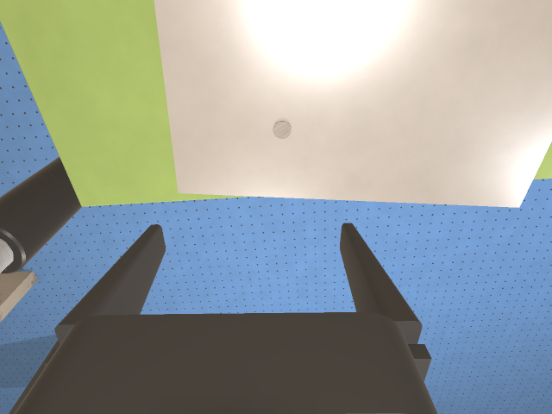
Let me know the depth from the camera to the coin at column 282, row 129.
around 376 mm
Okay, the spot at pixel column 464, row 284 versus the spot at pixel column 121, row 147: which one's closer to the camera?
the spot at pixel column 121, row 147
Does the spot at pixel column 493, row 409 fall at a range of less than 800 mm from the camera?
no
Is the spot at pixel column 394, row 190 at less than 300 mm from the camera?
no
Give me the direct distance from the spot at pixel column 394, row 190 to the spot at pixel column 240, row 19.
around 259 mm
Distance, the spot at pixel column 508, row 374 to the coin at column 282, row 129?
around 1895 mm
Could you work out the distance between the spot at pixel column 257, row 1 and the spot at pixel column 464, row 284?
around 1353 mm
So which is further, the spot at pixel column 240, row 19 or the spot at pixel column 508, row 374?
the spot at pixel column 508, row 374
